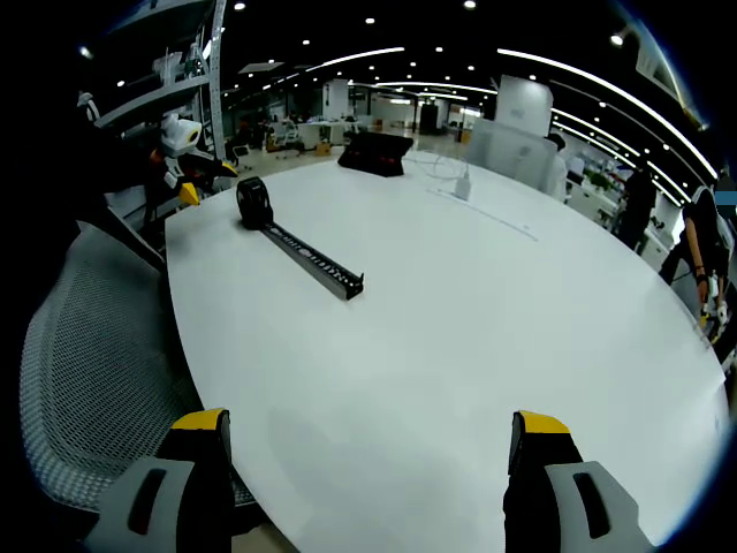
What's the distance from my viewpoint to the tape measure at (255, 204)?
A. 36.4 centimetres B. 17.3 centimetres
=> A
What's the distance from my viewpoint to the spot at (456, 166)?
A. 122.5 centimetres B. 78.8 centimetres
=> B
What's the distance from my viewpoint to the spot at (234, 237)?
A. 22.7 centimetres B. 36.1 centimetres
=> B
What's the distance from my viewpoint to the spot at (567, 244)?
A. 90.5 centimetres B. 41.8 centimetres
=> B
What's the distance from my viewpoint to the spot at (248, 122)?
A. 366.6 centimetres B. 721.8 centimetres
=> A
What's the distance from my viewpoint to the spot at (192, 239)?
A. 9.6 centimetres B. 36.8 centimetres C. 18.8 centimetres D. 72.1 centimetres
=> B
